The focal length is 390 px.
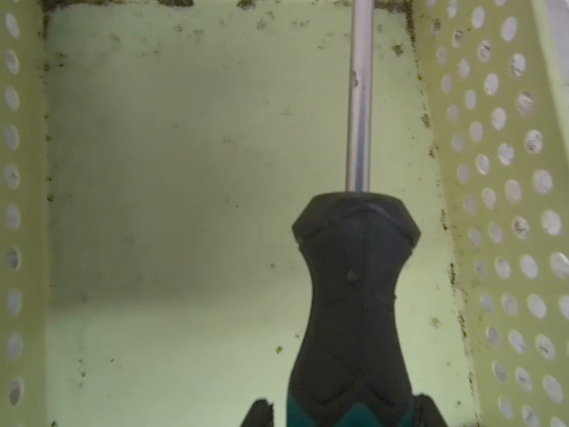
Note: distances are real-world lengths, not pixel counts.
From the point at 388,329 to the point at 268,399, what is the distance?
0.386 feet

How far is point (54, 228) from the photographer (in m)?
0.180

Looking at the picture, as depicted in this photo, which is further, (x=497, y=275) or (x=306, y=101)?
(x=306, y=101)

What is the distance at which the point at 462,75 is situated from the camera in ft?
0.559

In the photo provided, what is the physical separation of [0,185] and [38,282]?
0.040 meters

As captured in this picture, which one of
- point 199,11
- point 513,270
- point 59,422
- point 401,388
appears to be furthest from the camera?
point 199,11

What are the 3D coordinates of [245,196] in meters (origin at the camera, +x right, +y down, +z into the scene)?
(-0.017, -0.008, 0.189)

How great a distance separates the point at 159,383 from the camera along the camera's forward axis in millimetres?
178

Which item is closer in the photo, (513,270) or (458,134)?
(513,270)

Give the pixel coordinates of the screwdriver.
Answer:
(351, 293)

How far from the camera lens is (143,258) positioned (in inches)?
7.17

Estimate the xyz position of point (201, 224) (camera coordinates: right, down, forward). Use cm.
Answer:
(-3.6, 0.4, 18.6)

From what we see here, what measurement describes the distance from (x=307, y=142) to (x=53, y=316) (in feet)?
0.416

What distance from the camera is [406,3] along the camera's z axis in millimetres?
206

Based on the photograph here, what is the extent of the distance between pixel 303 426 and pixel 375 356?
0.058 ft

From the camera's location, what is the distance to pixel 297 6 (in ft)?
0.663

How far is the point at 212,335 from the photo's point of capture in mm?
182

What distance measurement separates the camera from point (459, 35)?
0.171 metres
